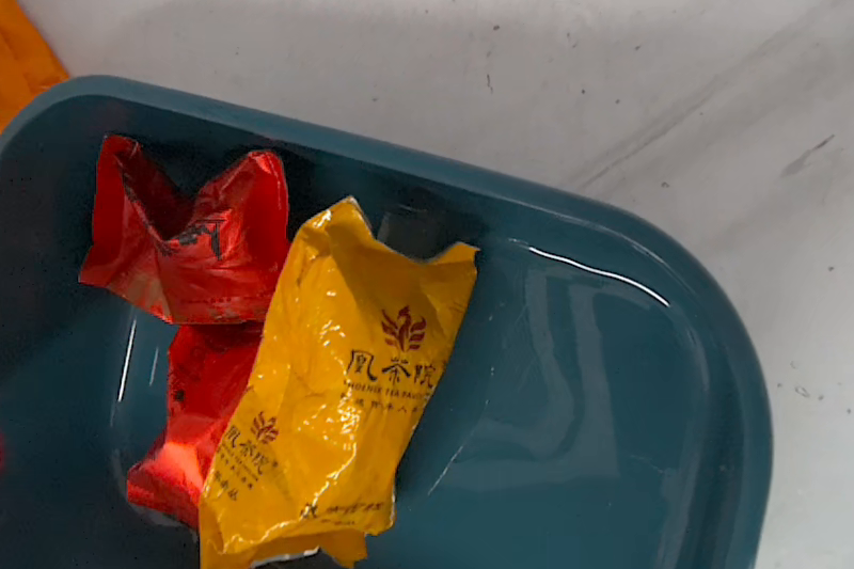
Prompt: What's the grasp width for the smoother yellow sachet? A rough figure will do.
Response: Roughly 51 mm

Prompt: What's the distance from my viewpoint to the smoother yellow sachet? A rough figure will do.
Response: Roughly 193 mm

